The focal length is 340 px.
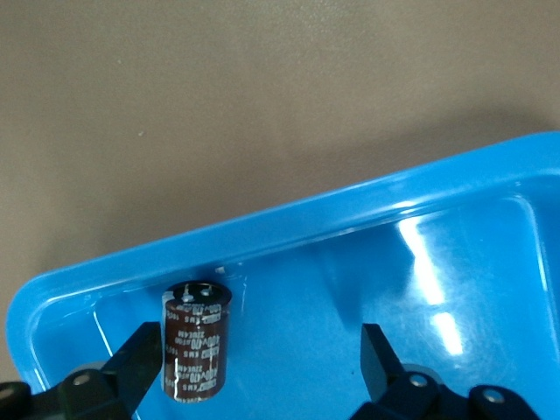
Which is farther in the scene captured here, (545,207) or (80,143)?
(80,143)

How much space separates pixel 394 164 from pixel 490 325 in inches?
3.27

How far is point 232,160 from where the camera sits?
15.2cm

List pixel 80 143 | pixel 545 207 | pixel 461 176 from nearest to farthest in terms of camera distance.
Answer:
pixel 461 176 → pixel 545 207 → pixel 80 143

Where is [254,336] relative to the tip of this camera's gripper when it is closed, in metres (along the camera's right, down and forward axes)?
(-0.004, -0.002, 0.001)

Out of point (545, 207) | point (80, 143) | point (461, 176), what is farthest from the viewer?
point (80, 143)

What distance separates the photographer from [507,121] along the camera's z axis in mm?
133

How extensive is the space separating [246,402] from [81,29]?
19.4 cm

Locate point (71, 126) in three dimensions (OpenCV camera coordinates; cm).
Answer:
(-10.0, -4.1, 15.9)

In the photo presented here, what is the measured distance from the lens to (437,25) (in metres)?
0.130

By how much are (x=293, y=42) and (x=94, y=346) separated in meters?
0.176

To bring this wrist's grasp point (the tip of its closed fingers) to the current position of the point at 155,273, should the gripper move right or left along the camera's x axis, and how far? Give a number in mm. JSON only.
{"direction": "left", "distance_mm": 40}

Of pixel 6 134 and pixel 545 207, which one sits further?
pixel 6 134

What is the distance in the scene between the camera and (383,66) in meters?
0.135

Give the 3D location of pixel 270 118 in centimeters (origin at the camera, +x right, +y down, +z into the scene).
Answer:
(-0.5, -4.1, 14.6)

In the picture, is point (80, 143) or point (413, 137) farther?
point (80, 143)

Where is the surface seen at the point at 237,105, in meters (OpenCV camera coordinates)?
(-0.020, -0.047, 0.146)

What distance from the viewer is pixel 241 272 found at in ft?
0.521

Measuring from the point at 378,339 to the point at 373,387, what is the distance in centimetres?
1.8

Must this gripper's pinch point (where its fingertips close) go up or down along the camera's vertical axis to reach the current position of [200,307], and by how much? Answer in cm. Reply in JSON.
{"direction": "up", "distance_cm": 2.4}

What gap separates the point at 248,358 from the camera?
169 mm

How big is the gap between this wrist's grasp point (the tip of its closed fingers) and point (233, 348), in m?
0.016

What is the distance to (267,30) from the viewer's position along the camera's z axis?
13.8cm

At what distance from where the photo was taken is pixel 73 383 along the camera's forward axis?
0.335 feet

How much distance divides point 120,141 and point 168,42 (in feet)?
0.162

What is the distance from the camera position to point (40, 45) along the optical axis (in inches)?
6.02

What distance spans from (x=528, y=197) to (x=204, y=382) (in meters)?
0.153
